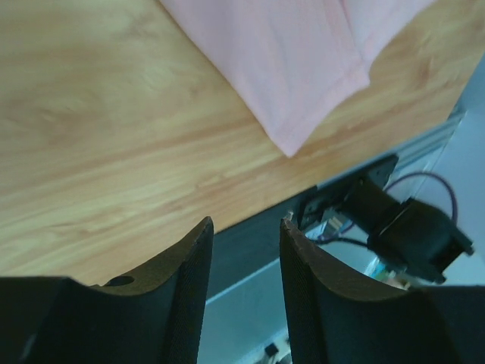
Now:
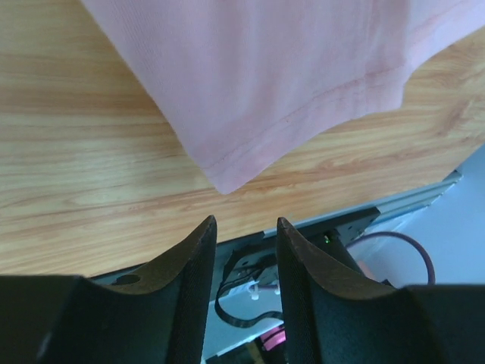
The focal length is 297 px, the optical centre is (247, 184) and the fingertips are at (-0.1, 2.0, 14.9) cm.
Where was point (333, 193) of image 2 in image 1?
[356, 148]
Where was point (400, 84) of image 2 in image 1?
[366, 73]
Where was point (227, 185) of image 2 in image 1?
[291, 152]
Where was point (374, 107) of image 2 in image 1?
[356, 88]
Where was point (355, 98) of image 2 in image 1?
[344, 88]
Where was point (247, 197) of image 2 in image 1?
[300, 160]
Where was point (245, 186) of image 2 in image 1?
[298, 153]
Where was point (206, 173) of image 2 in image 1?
[280, 146]
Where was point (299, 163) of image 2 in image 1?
[325, 131]
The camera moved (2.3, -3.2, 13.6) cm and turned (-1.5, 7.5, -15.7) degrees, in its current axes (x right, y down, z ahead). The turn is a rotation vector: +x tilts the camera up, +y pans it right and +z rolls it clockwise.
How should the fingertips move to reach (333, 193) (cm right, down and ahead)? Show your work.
Match in image 1: (356, 148)
Lens distortion: small
Corrected for the turn = (356, 148) rotated by (1.5, -7.5, 15.7) degrees = (321, 166)
Shift in y = 166 - 193 = -27 px
Pixels from centre = 166 - 184 = -18 px
Depth = (focal length * move down - pixels from centre * move ahead) / shift = (297 * (-3.2) - (-18) * 13.6) / (-27) = (-950.4 - (-244.8)) / (-27) = -705.6 / (-27) = 26.1 cm
Right of the camera = (x - centre x) * depth / focal length = (333 - 247) * 26.1 / 297 = 7.6 cm
Down from the camera = (y - centre y) * depth / focal length = (193 - 184) * 26.1 / 297 = 0.8 cm
From the fingertips = (right, down, depth) - fingertips = (7.6, 0.8, 26.1) - (-0.1, 2.0, 14.9) = (7.7, -1.2, 11.2) cm
Would the fingertips close on that exact spot? no
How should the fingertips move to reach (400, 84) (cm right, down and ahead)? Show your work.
Match in image 1: (366, 73)
Lens distortion: small
Corrected for the turn = (366, 73) rotated by (1.5, -7.5, 15.7) degrees = (349, 100)
Shift in x = 349 - 400 = -51 px
Pixels from centre = 349 - 247 = 102 px
Depth = (focal length * move right - pixels from centre * move ahead) / shift = (297 * 2.3 - 102 * 13.6) / (-51) = (683.1 - 1387.2) / (-51) = -704.1 / (-51) = 13.8 cm
Right of the camera = (x - centre x) * depth / focal length = (400 - 247) * 13.8 / 297 = 7.1 cm
Down from the camera = (y - centre y) * depth / focal length = (84 - 184) * 13.8 / 297 = -4.6 cm
From the fingertips = (right, down, depth) - fingertips = (7.1, -4.6, 13.8) - (-0.1, 2.0, 14.9) = (7.2, -6.6, -1.1) cm
Would the fingertips close on that exact spot? no
